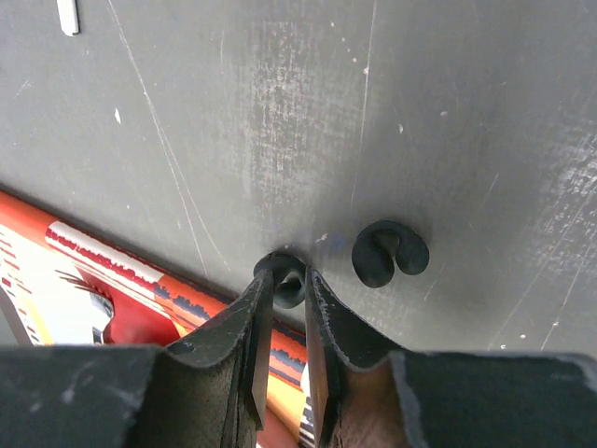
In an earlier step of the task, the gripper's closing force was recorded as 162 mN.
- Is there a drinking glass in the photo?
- No, there is no drinking glass in view.
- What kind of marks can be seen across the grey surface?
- Thin, light scratches
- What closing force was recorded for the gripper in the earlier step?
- 162 mN
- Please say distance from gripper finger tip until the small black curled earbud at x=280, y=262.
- about 0.9 cm
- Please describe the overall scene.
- A dark gripper reaches over a scratched grey surface towards one of two small, black, curled objects. A colourful item with orange, red and white areas lies along the lower left, and part of a small white object is visible near the upper left.
